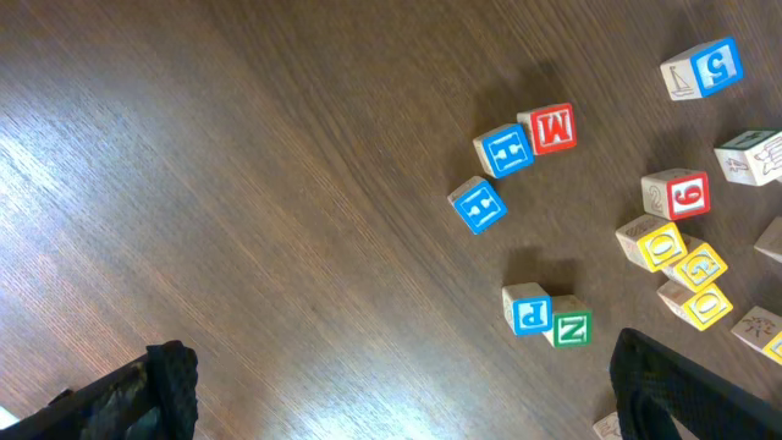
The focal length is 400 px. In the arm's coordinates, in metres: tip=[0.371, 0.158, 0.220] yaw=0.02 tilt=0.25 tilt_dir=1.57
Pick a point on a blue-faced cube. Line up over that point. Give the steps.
Blue-faced cube: pixel (504, 148)
Where the gripper would land: (388, 203)
Gap right in the image: about 0.081 m
Gap up in the image: about 0.046 m
Image right, in the arm's axes = (cos(yaw), sin(yaw)) = (cos(0.02), sin(0.02)) = (1.000, 0.020)
Image up, in the arm's axes = (-sin(yaw), cos(yaw)) = (-0.020, 1.000)
Move = gap right * image right + gap up * image up = 0.081 * (1.000, 0.020) + 0.046 * (-0.020, 1.000) = (0.080, 0.048) m
Target = tip + move = (0.371, 0.158) + (0.080, 0.048) = (0.451, 0.206) m
Distance to move = sqrt(0.080^2 + 0.048^2) = 0.093 m
Already lined up (within 0.02 m)? 0.093 >= 0.02, so no
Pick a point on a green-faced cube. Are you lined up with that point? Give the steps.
Green-faced cube: pixel (568, 335)
Where the gripper would land: (388, 203)
Gap right in the image: about 0.144 m
Gap up in the image: about -0.099 m
Image right, in the arm's axes = (cos(yaw), sin(yaw)) = (cos(0.02), sin(0.02)) = (1.000, 0.020)
Image up, in the arm's axes = (-sin(yaw), cos(yaw)) = (-0.020, 1.000)
Move = gap right * image right + gap up * image up = 0.144 * (1.000, 0.020) + (-0.099) * (-0.020, 1.000) = (0.146, -0.096) m
Target = tip + move = (0.371, 0.158) + (0.146, -0.096) = (0.517, 0.062) m
Distance to move = sqrt(0.146^2 + (-0.096)^2) = 0.175 m
Lined up (within 0.02 m)? 0.175 >= 0.02, so no
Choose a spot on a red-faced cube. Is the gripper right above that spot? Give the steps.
Red-faced cube: pixel (677, 201)
Where the gripper would land: (388, 203)
Gap right in the image: about 0.212 m
Gap up in the image: about 0.010 m
Image right, in the arm's axes = (cos(yaw), sin(yaw)) = (cos(0.02), sin(0.02)) = (1.000, 0.020)
Image up, in the arm's axes = (-sin(yaw), cos(yaw)) = (-0.020, 1.000)
Move = gap right * image right + gap up * image up = 0.212 * (1.000, 0.020) + 0.010 * (-0.020, 1.000) = (0.212, 0.014) m
Target = tip + move = (0.371, 0.158) + (0.212, 0.014) = (0.583, 0.172) m
Distance to move = sqrt(0.212^2 + 0.014^2) = 0.212 m
Lined up (within 0.02 m)? 0.212 >= 0.02, so no
